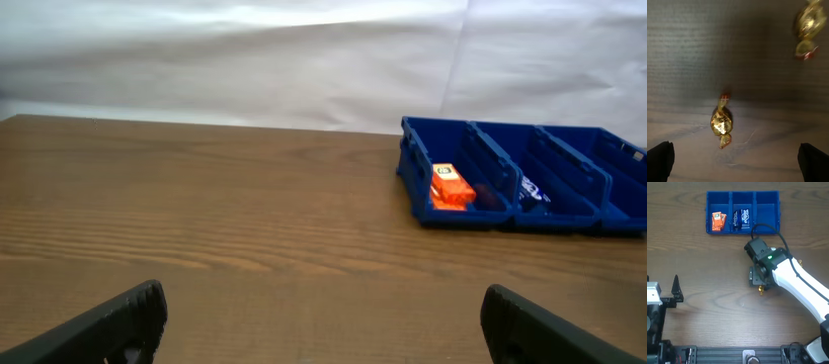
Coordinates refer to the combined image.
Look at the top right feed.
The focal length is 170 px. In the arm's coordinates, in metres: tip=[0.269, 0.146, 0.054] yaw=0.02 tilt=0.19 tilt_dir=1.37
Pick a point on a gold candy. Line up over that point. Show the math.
Gold candy: pixel (721, 123)
Going straight down, the gripper lands at: (736, 102)
Gap right in the image ≈ -0.014 m
Gap up in the image ≈ -0.015 m
Image right, in the arm's axes = (cos(yaw), sin(yaw)) = (cos(0.02), sin(0.02)) = (1.000, 0.020)
Image up, in the arm's axes = (-sin(yaw), cos(yaw)) = (-0.020, 1.000)
Move = gap right × image right + gap up × image up = -0.014 × (1.000, 0.020) + (-0.015) × (-0.020, 1.000) = (-0.014, -0.015) m
Target = tip + move = (0.269, 0.146) + (-0.014, -0.015) = (0.255, 0.131) m
Distance to move = √((-0.014)² + (-0.015)²) = 0.021 m
Lined up before moving (within 0.02 m)? 0.021 ≥ 0.02, so no
